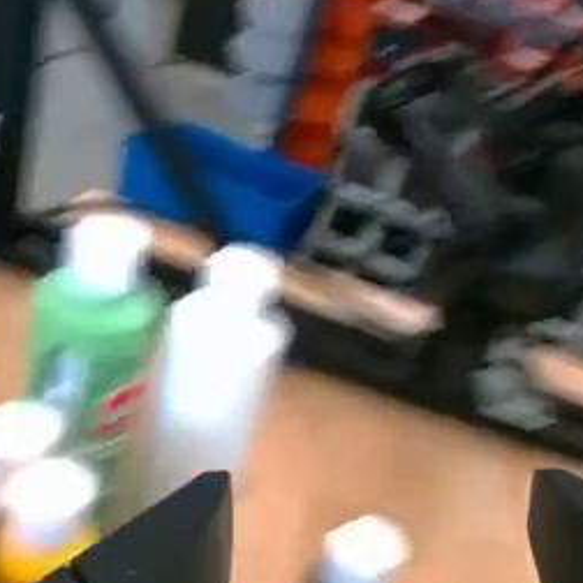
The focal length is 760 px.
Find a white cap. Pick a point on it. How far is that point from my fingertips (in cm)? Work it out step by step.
Where the fingertips would meet: at (380, 503), depth ≈ 10.9 cm
White cap: at (109, 239), depth ≈ 28.9 cm
Ahead = object depth - fingertip depth = 28.9 - 10.9 = 18.0 cm
Right of the fingertips ≈ -8.6 cm
Down from the fingertips ≈ -7.0 cm
Distance = √(ahead² + right² + down²) = √(18.0² + (-8.6)² + (-7.0)²) = 21.1 cm
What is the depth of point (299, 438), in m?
0.496
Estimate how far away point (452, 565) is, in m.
0.437
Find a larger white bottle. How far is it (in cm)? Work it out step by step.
Position in the image: (227, 331)
Edges: (156, 365), (267, 398)
Apparent span = √((267 - 156)² + (398 - 365)²) = 116 px
True span ≈ 4.9 cm
Depth = focal length · true span / apparent span = 760 · 4.9 / 116 = 32.1 cm
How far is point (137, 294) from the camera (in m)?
0.303
